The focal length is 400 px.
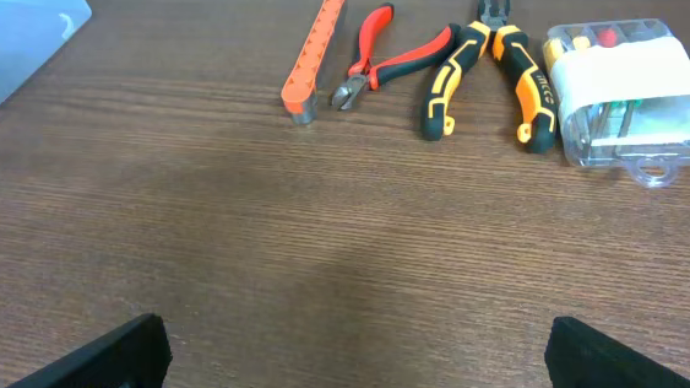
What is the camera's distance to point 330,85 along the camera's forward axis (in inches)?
11.06

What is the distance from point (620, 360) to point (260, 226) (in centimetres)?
18.3

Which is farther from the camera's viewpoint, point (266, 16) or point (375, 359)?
point (266, 16)

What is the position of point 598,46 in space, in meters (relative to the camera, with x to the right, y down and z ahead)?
(0.151, -0.088, 0.230)

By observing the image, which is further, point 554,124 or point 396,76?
point 396,76

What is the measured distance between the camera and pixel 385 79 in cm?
27.2

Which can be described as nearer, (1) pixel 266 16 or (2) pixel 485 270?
(2) pixel 485 270

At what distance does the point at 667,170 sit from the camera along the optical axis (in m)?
0.21

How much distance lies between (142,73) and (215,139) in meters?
0.10

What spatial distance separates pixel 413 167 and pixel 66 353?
20.5 cm

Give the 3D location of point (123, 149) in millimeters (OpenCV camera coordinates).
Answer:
(-150, -30, 270)

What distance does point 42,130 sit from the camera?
290 millimetres

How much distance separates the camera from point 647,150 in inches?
8.20

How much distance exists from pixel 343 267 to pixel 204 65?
0.667ft

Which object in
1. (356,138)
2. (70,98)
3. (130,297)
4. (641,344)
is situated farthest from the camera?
(70,98)

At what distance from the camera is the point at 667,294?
0.18 meters

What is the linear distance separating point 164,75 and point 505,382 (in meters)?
0.30

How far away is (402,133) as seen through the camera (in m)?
0.25

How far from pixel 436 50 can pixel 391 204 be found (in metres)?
0.12

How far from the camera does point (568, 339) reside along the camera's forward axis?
85 mm

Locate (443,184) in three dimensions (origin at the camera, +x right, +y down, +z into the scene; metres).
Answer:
(0.056, -0.005, 0.225)

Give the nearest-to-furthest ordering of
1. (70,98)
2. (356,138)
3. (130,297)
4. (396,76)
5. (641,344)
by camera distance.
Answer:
(641,344) → (130,297) → (356,138) → (396,76) → (70,98)

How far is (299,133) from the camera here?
25.9cm
